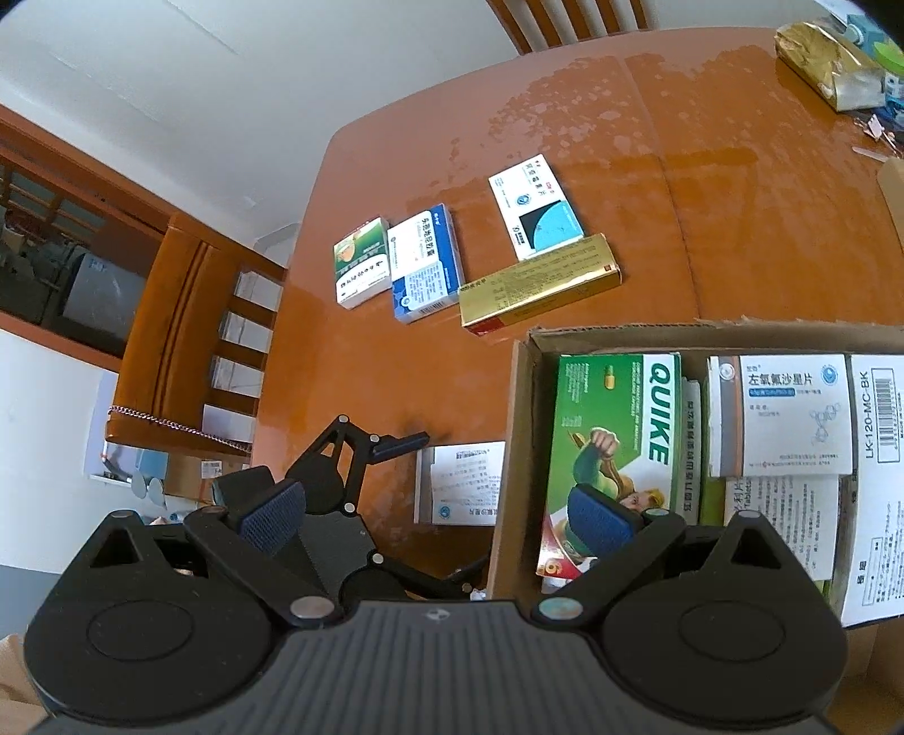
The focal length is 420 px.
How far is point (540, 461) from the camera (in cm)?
22.8
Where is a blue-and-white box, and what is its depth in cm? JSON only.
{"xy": [425, 264], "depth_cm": 38.5}
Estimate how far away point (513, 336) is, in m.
0.341
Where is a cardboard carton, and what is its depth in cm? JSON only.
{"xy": [707, 340], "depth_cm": 18.9}
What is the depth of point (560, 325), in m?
0.325
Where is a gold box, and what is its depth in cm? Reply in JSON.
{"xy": [566, 274], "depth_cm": 30.8}
